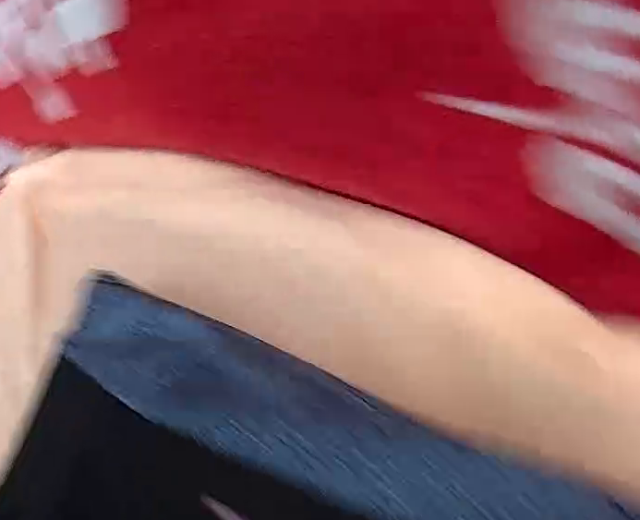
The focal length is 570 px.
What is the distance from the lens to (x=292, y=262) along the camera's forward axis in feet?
0.90

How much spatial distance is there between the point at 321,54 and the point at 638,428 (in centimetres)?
18.6

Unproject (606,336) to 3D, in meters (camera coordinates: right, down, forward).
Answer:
(0.106, 0.024, 0.192)

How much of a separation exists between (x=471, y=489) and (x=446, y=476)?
0.033ft

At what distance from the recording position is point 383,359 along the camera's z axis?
0.757 ft

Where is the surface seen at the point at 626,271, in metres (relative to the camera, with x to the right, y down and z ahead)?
(0.114, -0.002, 0.193)

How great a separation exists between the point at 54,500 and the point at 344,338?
0.15m

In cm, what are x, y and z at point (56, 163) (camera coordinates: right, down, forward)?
(-21.0, -8.9, 42.6)

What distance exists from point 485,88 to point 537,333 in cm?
9.4

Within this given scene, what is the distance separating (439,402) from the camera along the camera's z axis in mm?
212

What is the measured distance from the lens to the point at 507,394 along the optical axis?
0.657 feet

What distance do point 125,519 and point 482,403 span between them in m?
0.15

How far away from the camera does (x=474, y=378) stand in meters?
0.21

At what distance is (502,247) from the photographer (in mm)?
230

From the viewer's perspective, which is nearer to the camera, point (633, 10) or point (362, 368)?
point (633, 10)

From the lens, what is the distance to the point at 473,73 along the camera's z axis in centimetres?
18.5

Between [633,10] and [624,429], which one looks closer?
[633,10]

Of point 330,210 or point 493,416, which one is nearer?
point 493,416

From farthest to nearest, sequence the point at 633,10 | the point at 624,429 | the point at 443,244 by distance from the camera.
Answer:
the point at 443,244 > the point at 624,429 > the point at 633,10

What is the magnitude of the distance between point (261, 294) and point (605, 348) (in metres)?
0.16

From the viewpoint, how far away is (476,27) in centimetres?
16.9

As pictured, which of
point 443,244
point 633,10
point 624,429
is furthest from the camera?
point 443,244

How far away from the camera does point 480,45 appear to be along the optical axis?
0.17 metres
